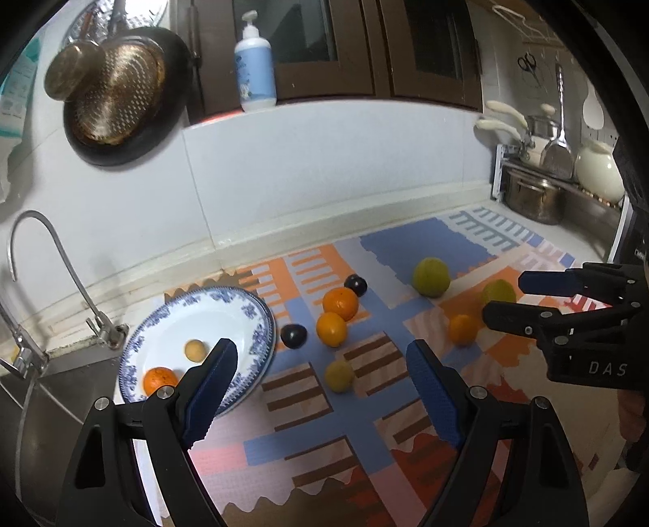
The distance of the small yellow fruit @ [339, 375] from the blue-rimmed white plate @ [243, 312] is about 16cm.
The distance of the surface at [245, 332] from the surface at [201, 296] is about 11cm.
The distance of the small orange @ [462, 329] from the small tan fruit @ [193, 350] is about 28cm.
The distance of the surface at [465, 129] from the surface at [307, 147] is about 40cm.
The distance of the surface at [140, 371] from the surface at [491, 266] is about 52cm.
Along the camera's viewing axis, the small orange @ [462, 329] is 22cm out.
